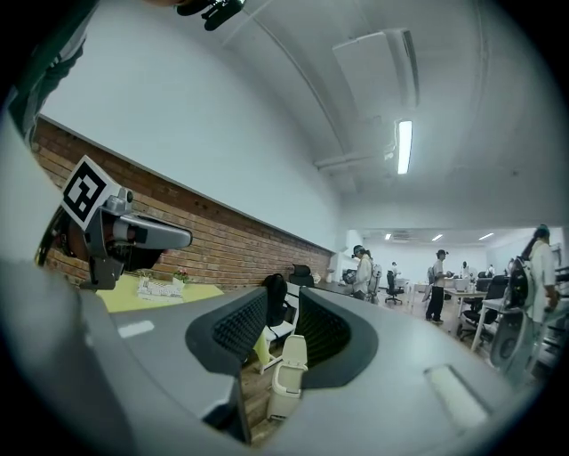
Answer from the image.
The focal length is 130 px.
- What's the distance to the point at [337, 234] from the camera position? Tell me briefly.
- It's about 327 cm away.
- Find the depth of the point at [297, 166]. Tell me briefly.
- I'd estimate 180 cm.
- Could you estimate how far the point at [373, 130] is from the camera? Tell me briefly.
- Around 172 cm.
- Camera-to-point at [183, 162] range? Tell me briefly.
- That's 73 cm.
- What's nearer the camera in this picture, the point at [230, 214] or the point at [387, 281]? Tell me briefly.
- The nearer one is the point at [230, 214].
- how far between the point at [387, 281] and the point at [337, 234]
Tell me briefly.
- My estimate is 341 cm.
- How far from the camera would you say the point at [244, 156] is? Tell me briefly.
- Depth: 112 cm.
- Measure the straight-line distance from the point at [297, 166] to the point at [183, 162]. Tell me briefly.
- Just about 143 cm.
